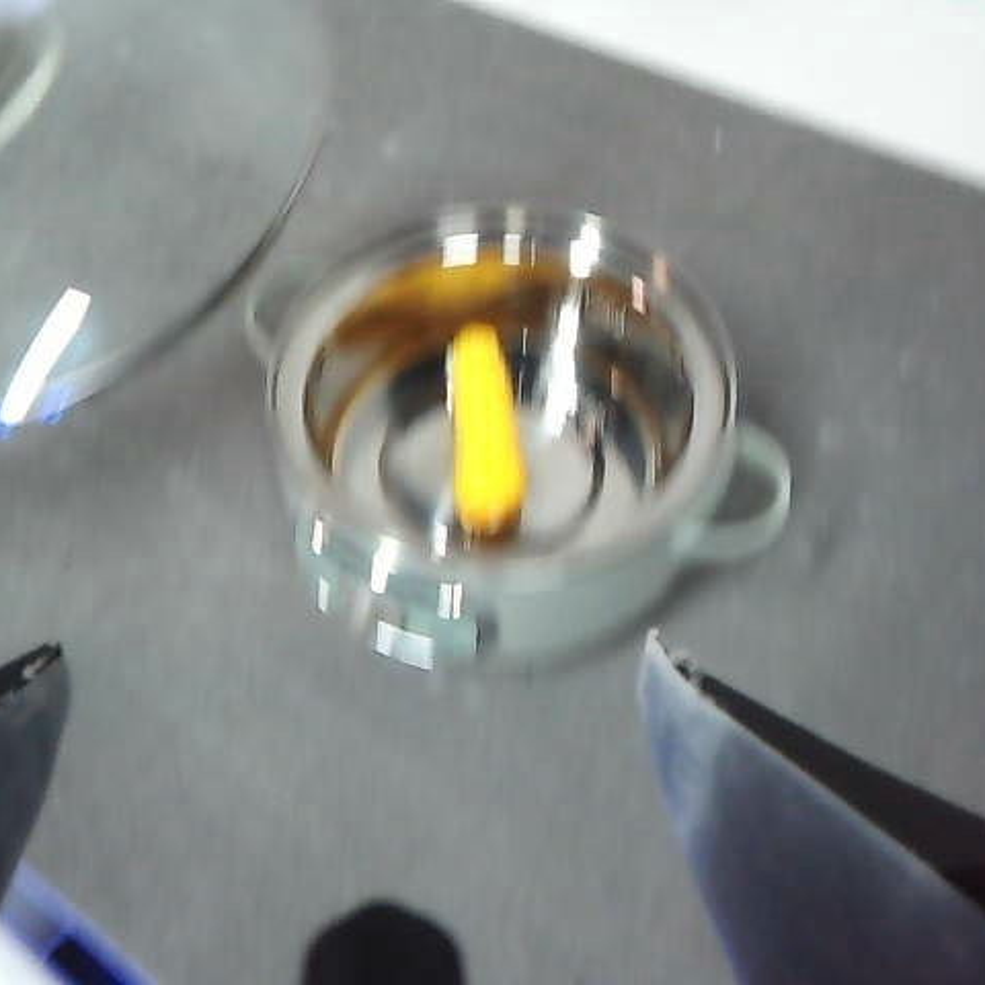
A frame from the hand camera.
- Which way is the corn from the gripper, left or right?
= right
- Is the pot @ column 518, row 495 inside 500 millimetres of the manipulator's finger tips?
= yes
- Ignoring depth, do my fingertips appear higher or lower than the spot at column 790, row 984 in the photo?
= higher
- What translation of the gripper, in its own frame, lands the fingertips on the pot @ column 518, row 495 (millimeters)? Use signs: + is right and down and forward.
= 85, 121, 374
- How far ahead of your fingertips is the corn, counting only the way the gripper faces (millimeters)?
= 399
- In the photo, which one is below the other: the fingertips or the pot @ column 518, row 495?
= the fingertips
